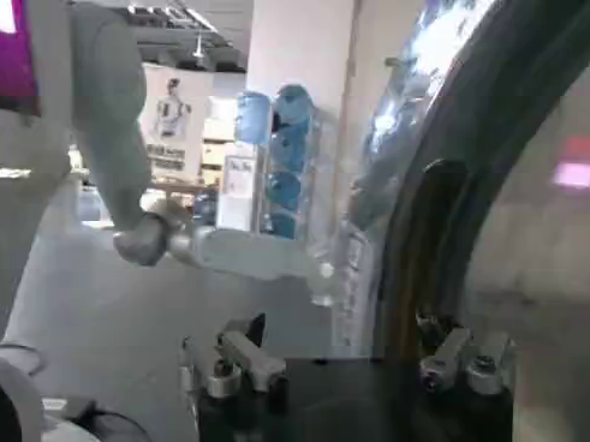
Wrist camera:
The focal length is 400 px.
In this image, is the spot at pixel 298,75 over 30 ft away from the camera?
no

What's the depth to the spot at pixel 252,125? Roughly is fine.
11 ft

Distance of the spot at pixel 355,102 from the lens? Roughly is fine.
11 ft

Can you tell how far the spot at pixel 309,63 is from the camera? Roughly is fine.
11 ft

What's the camera depth reading for the spot at pixel 322,149? Roughly is fine.
11 ft

What's the depth to the spot at pixel 254,184? Roughly is fine.
11 ft

How far does the spot at pixel 252,125 sit from the spot at pixel 355,102? Roughly is fine.
3 ft

